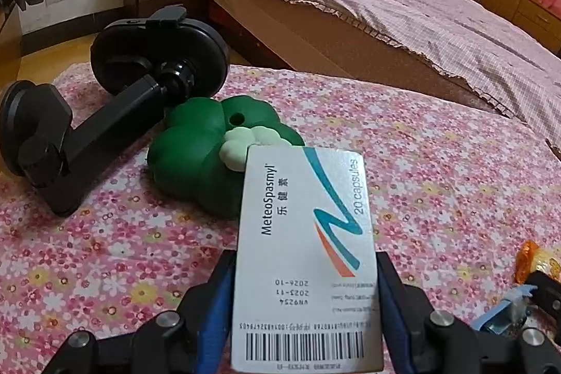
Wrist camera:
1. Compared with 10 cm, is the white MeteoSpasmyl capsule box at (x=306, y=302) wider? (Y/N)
N
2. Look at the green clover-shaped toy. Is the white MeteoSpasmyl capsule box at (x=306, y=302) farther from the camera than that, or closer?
closer
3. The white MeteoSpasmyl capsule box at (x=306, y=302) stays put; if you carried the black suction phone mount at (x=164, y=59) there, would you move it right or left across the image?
right
